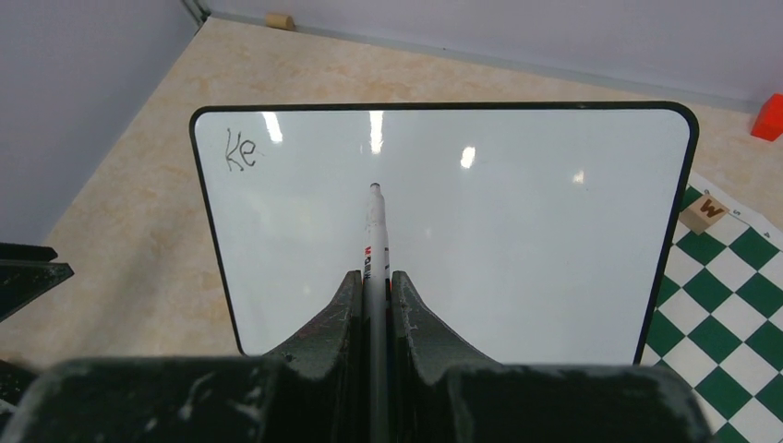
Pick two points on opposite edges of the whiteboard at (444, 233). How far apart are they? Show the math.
True size ≈ 41.8 cm
Endpoints: (212, 233), (671, 233)
Apparent size = 671 − 212 = 459 px
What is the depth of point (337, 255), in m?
0.388
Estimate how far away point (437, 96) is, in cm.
61.5
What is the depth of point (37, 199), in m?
0.673
